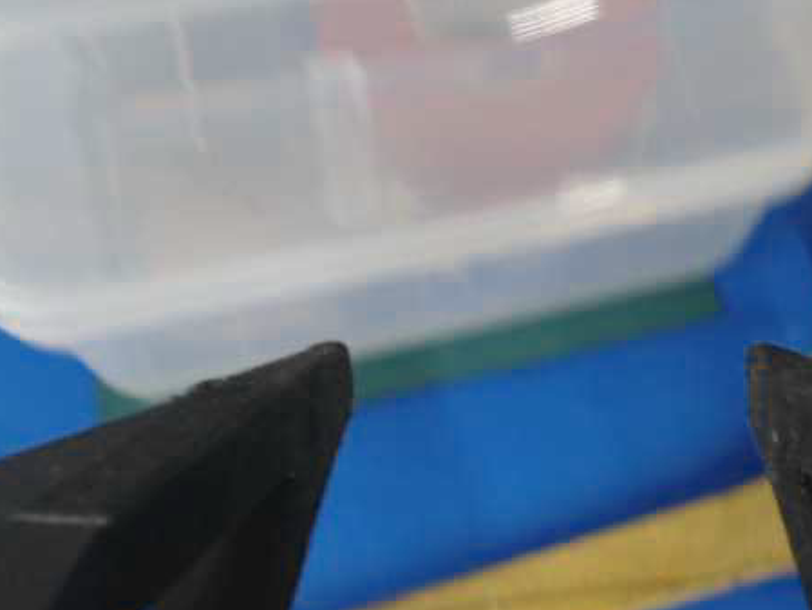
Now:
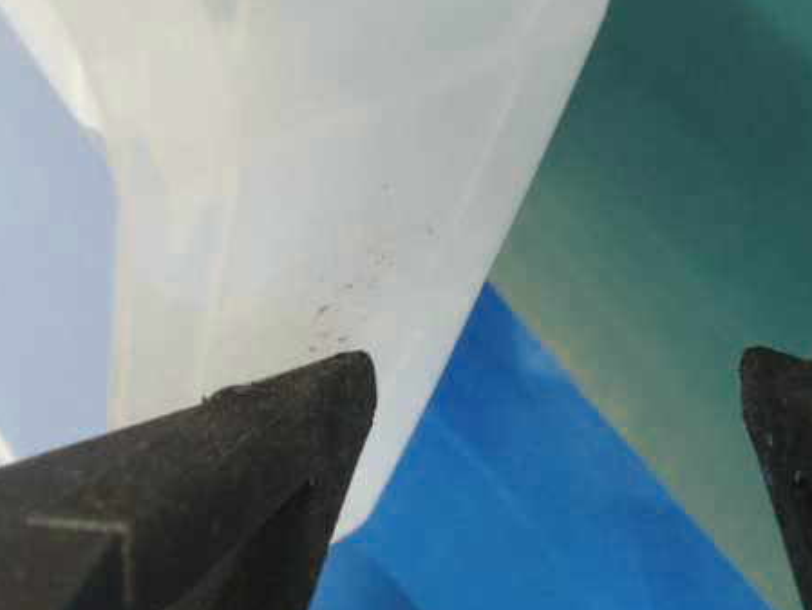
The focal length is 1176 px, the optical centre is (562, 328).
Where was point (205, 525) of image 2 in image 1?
on the gripper
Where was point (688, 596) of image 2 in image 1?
out of view
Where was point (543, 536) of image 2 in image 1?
out of view
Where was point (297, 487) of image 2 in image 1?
on the gripper
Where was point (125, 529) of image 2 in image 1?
on the gripper
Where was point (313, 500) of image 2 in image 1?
on the gripper
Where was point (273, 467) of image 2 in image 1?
on the gripper
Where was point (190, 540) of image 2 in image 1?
on the gripper
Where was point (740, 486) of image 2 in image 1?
out of view
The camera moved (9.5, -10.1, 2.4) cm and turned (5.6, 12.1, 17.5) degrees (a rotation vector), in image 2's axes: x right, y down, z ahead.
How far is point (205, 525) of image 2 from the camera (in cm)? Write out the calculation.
Same point in image 1: it moves with the camera, so can't triangulate
Depth ≈ 10.3 cm
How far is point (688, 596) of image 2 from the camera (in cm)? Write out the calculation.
Same point in image 1: out of view, so can't triangulate
Depth ≈ 33.9 cm
